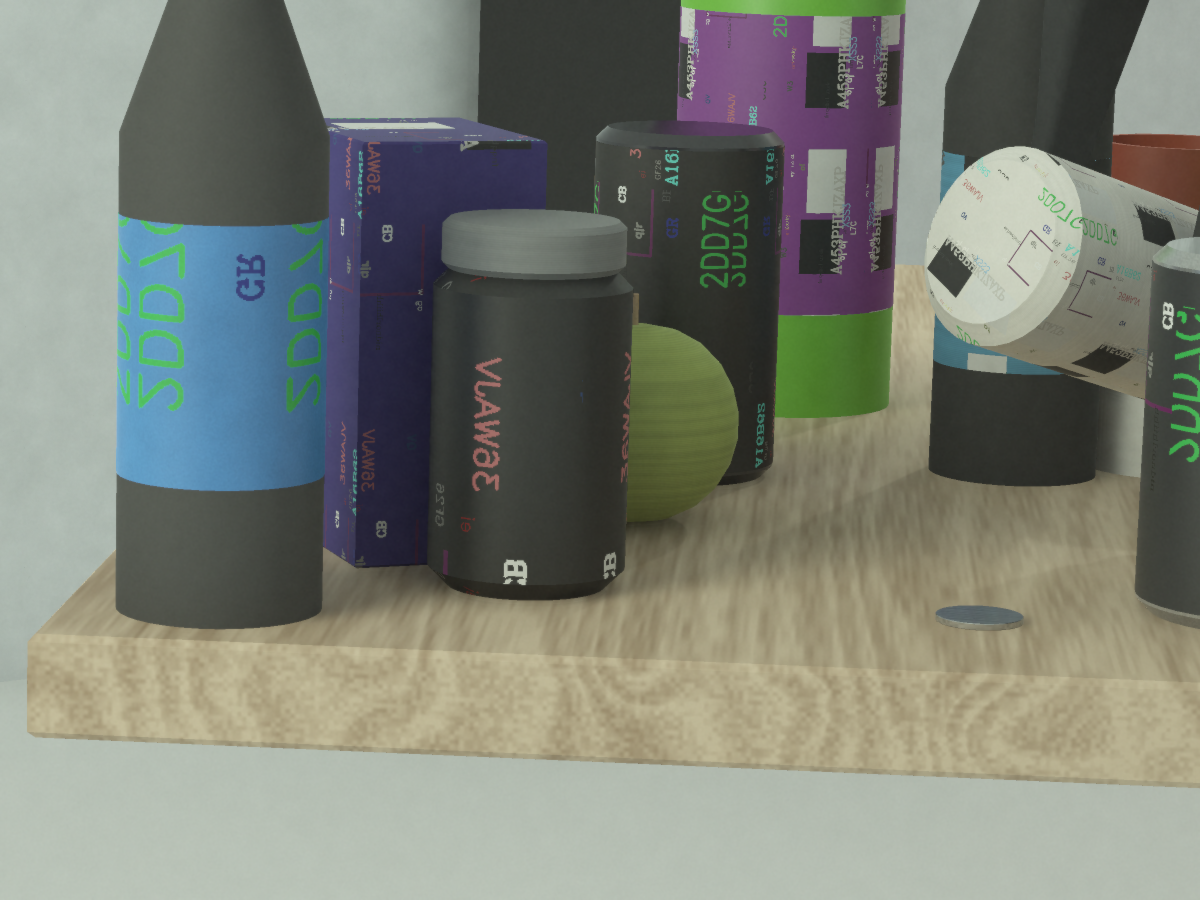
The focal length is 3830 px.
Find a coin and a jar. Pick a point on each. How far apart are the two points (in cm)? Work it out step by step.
Coin: pixel (979, 618), depth ≈ 112.2 cm
Jar: pixel (530, 404), depth ≈ 112.1 cm
Difference across the image ≈ 14.6 cm
Depth difference = 112.2 - 112.1 = 0.1 cm
Distance = sqrt(difference across the image^2 + depth difference^2) = sqrt(14.6^2 + 0.1^2) = 14.6 cm
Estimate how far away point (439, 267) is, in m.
1.169
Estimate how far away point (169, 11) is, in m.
1.079
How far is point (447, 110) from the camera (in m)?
4.237
